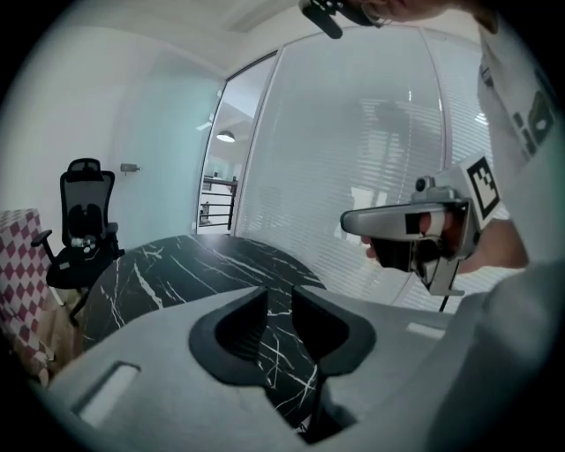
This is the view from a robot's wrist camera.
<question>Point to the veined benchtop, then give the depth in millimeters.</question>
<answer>[176, 264], 397 mm</answer>
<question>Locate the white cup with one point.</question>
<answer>Not visible.</answer>
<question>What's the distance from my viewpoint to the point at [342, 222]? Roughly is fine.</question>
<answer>About 133 mm.</answer>
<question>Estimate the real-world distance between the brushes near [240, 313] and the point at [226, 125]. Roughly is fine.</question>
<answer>Not visible.</answer>
